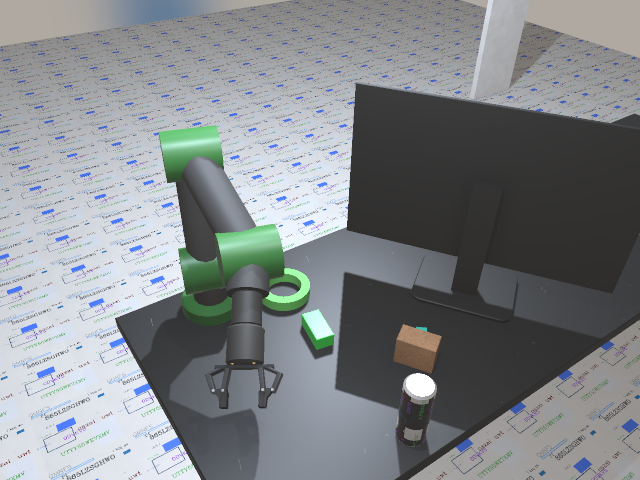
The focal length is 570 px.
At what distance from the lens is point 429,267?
1334mm

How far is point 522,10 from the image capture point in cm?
373.6

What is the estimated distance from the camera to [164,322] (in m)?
1.188

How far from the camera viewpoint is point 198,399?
1.036 m

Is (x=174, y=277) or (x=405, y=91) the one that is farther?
(x=174, y=277)

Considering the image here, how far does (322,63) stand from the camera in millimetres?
4432

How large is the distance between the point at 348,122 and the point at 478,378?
2.718m

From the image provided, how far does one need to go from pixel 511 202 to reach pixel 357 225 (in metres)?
0.342

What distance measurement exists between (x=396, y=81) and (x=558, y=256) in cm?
324.1

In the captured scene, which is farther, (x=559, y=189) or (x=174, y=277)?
(x=174, y=277)

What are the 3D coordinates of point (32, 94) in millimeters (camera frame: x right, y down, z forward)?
(-1941, -982, 3847)

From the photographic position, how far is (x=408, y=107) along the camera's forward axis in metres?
1.094

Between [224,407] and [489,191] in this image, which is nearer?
[224,407]

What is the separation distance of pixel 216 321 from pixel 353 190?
15.95 inches

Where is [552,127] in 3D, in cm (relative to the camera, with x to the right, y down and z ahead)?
(41.5, -20.1, 101.7)

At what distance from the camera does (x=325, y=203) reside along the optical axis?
2864mm

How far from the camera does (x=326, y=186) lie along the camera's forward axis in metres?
2.993
